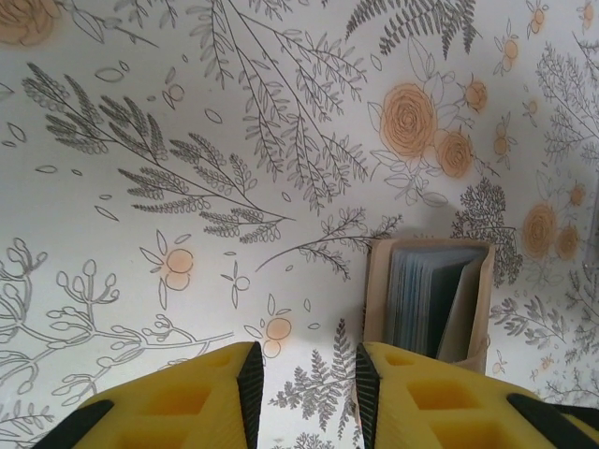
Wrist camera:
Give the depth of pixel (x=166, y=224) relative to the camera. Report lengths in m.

0.147 m

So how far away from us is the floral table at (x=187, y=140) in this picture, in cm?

14.7 cm

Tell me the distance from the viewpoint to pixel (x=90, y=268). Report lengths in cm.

13.6 cm

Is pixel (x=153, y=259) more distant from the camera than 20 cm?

No

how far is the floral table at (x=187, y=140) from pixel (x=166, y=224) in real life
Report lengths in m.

0.035 m

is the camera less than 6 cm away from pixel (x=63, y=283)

No

